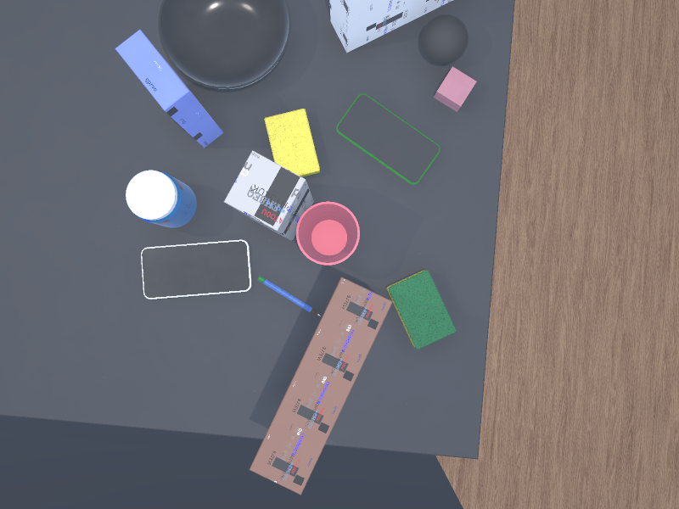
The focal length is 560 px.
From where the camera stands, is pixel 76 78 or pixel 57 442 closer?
pixel 76 78

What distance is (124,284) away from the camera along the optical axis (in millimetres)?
823

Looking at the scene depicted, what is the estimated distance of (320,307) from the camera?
0.821 metres

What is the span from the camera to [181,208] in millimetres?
751

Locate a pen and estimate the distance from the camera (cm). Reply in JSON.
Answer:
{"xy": [287, 295], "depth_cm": 81.4}

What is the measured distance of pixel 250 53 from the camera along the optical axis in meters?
0.831

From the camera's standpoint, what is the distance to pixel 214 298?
0.822 metres

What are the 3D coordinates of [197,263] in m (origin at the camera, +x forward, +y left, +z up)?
(0.816, 0.207, -0.013)

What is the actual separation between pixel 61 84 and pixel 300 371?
1.969 ft

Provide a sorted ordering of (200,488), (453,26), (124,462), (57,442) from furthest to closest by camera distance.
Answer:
(57,442) > (124,462) > (200,488) > (453,26)

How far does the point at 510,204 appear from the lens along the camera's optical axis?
59.92 inches

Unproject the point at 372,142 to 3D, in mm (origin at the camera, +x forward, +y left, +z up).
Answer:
(822, -48, 164)

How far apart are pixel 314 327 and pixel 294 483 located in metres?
0.305

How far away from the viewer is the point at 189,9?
81.8cm

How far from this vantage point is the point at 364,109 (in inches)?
32.42

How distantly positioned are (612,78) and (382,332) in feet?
3.790

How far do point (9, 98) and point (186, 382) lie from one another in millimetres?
496

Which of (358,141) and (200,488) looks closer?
(358,141)
